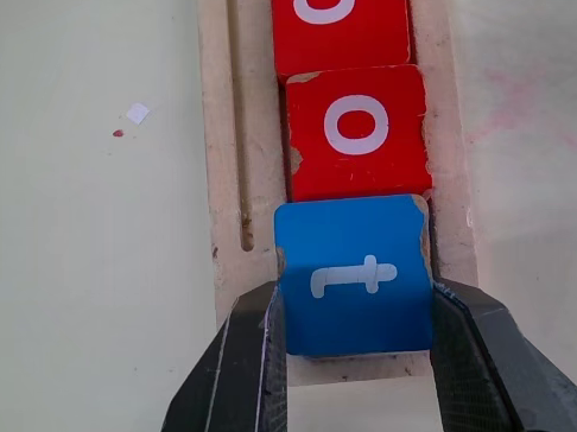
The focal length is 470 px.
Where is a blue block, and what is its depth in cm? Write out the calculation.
Position in the image: (354, 255)
Endpoints: (349, 199), (359, 352)
Size in the image = sqrt((359 - 349)^2 + (352 - 199)^2) = 153 px
Real size ≈ 2.9 cm
Distance from the camera = focal length * real size / size in the image = 470 * 2.9 / 153 = 8.9 cm
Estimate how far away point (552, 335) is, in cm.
10.2
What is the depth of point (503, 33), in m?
0.110
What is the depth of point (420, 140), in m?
0.097
